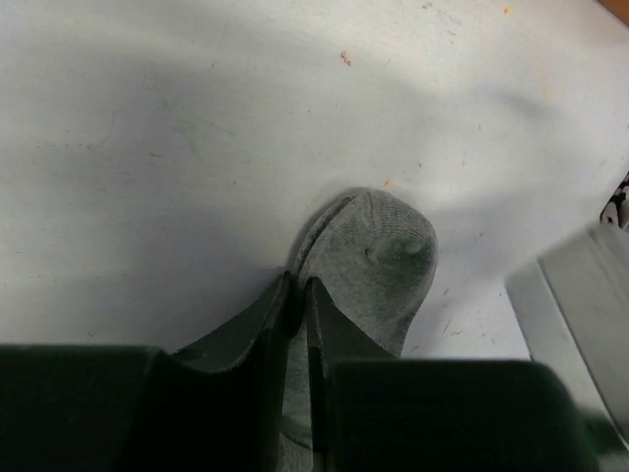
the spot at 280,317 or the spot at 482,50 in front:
The spot at 280,317
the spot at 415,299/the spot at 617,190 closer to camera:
The spot at 415,299
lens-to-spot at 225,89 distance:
118 millimetres
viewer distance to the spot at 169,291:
125 millimetres
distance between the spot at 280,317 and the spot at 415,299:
102 millimetres
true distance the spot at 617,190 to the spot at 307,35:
377 millimetres
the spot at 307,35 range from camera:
129 millimetres
